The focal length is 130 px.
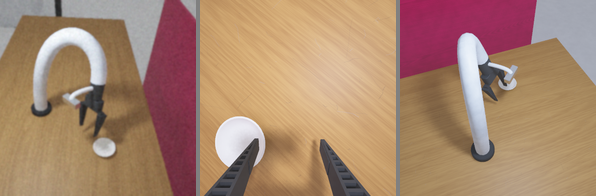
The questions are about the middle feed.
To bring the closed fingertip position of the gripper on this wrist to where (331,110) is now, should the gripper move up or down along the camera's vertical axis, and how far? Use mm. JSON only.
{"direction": "up", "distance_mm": 39}

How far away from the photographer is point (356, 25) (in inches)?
7.82

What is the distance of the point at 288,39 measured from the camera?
0.21 meters

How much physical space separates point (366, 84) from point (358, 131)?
7.2 cm

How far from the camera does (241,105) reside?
0.21m

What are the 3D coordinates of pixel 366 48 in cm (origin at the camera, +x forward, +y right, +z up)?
(19.7, 10.4, 7.6)

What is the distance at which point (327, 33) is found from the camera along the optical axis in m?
0.20

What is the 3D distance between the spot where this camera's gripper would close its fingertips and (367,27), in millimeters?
207

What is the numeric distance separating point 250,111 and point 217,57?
0.379 ft

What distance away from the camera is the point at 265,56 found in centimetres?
21.0

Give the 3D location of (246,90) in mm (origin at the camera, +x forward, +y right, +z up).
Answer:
(212, -89, 13)

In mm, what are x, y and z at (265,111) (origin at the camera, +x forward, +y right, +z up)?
(208, -54, -22)

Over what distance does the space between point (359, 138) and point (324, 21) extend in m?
0.19

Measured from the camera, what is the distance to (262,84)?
0.688 ft

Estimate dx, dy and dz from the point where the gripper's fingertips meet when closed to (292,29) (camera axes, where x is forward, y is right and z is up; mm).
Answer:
(47, 2, 173)

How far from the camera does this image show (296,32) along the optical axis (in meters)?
0.21

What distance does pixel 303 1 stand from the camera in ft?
0.68

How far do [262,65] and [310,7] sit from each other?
12.1cm

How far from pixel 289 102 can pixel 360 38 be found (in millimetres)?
148

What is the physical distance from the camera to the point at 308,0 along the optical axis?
206mm

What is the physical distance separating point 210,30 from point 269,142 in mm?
224
